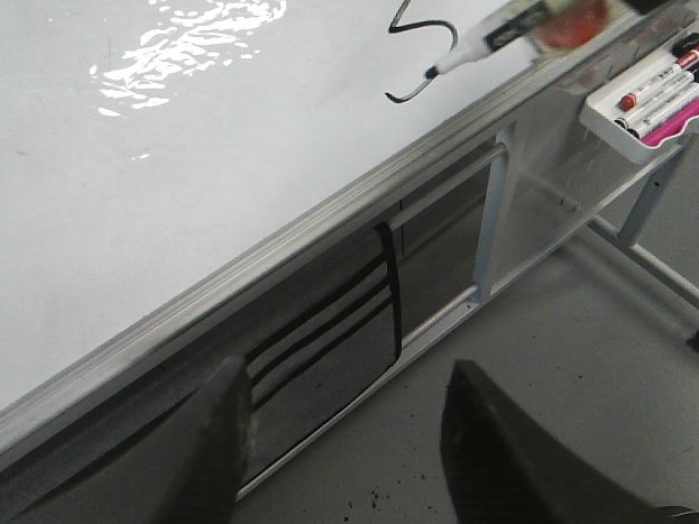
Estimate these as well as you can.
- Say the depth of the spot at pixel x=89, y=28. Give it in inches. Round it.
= 10
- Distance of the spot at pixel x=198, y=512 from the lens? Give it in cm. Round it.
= 8
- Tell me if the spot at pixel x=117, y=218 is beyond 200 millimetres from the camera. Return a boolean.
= True
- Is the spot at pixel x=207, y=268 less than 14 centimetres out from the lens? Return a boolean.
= False
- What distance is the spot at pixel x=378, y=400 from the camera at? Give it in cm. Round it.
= 114
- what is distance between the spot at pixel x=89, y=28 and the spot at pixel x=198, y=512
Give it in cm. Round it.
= 25
